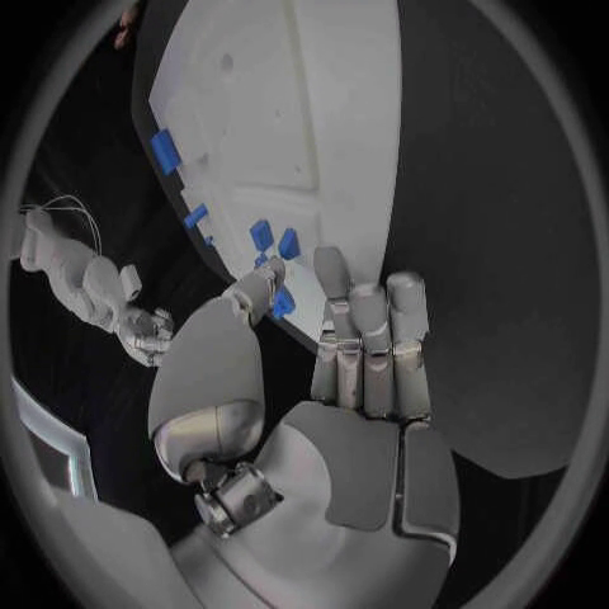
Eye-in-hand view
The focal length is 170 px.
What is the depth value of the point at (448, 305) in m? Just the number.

0.096

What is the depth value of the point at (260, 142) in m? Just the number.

0.099

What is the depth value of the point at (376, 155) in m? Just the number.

0.071

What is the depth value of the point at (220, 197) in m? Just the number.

0.195

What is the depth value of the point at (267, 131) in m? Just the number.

0.089

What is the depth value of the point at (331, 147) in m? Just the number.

0.082

